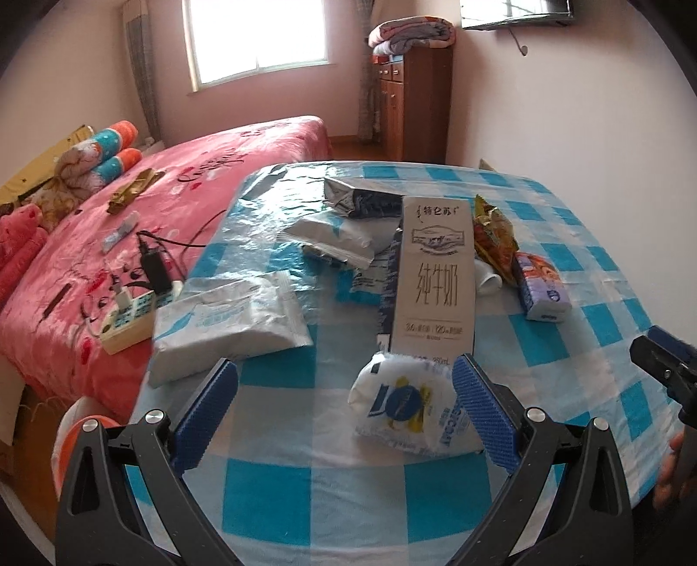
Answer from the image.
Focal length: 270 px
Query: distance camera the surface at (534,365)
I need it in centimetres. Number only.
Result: 17.4
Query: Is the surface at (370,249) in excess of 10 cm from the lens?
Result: yes
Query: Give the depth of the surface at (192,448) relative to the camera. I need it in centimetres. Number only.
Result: 6.3
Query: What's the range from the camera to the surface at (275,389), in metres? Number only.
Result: 0.176
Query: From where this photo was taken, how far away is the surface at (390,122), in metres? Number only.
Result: 1.678
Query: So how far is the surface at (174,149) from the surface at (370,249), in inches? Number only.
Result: 75.8
